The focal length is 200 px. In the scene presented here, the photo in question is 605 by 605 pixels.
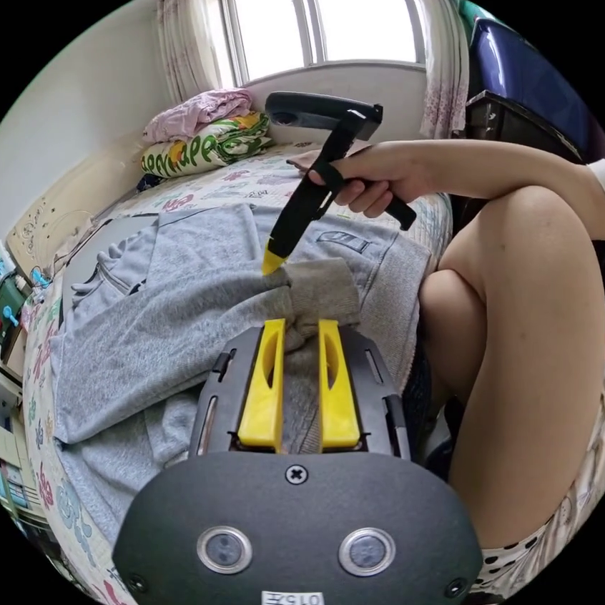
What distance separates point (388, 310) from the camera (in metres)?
0.232

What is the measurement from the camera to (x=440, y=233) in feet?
1.367

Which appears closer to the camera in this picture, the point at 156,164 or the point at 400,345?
the point at 400,345

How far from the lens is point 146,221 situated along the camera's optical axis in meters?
0.590

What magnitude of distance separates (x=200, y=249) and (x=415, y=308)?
379 mm

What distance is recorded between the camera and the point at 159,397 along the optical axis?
16.0 centimetres

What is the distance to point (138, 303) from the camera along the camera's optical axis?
0.833ft

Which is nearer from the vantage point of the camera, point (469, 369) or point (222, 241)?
point (469, 369)

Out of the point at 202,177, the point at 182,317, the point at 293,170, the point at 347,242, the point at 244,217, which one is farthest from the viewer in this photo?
the point at 202,177

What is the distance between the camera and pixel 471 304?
0.711ft

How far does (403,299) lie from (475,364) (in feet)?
0.474

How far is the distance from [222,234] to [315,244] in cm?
19.8

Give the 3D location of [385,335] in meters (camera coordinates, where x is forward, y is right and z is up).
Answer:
(0.215, 0.095, -0.037)

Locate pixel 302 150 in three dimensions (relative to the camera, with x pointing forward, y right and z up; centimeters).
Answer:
(105.9, 0.1, 95.0)

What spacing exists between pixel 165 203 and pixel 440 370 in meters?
1.123

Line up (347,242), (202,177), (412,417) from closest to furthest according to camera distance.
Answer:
(412,417) → (347,242) → (202,177)

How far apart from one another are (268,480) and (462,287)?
0.315 metres

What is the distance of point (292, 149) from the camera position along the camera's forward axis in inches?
44.62

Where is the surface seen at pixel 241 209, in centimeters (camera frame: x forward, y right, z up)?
(42.3, -13.9, 21.2)

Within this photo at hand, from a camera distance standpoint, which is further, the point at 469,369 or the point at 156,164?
the point at 156,164

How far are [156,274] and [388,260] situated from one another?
402 millimetres

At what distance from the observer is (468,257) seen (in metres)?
0.220

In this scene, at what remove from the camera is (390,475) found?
1.60 inches
